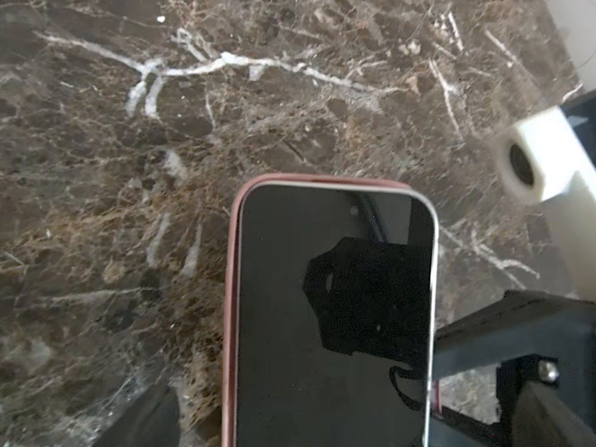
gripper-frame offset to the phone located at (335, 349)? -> Left 0.2 centimeters, down 2.4 centimeters and forward 3.9 centimeters
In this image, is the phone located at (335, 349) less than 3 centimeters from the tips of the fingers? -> No
